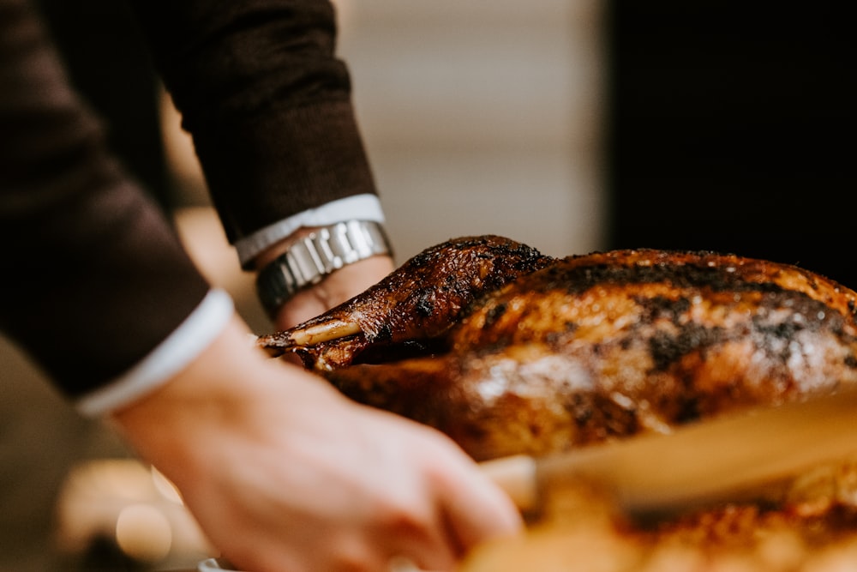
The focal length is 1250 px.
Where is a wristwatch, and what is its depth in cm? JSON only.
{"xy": [318, 258], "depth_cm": 66.9}
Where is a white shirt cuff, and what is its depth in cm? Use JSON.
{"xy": [164, 358], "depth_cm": 41.5}
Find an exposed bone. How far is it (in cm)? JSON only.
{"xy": [308, 335], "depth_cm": 56.2}
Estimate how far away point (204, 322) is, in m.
0.42
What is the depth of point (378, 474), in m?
0.41
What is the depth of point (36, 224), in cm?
40.3
